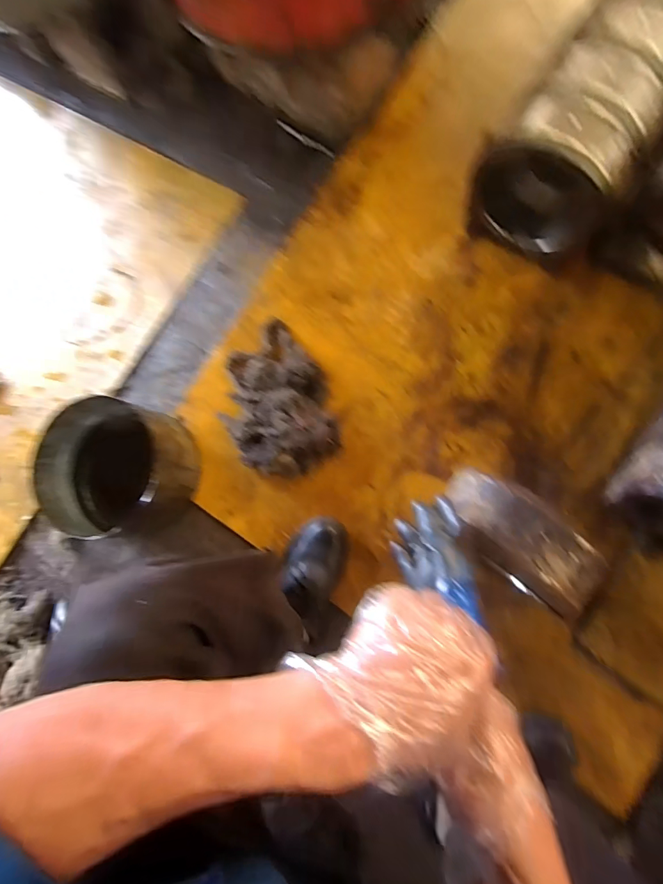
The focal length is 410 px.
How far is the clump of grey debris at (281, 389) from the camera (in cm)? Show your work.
Opposite edges: (267, 323), (331, 456)
True span ≈ 28.2 cm
Span in pixels = sqrt((331 - 267)^2 + (456 - 323)^2) = 148 px
Distance from the camera = focal length * true span / span in pixels = 410 * 28.2 / 148 = 78.1 cm
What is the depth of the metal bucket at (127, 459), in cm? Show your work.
Opposite edges: (32, 468), (201, 467)
True span ≈ 30.8 cm
Span in pixels = sqrt((201 - 32)^2 + (468 - 467)^2) = 169 px
Distance from the camera = focal length * true span / span in pixels = 410 * 30.8 / 169 = 74.7 cm
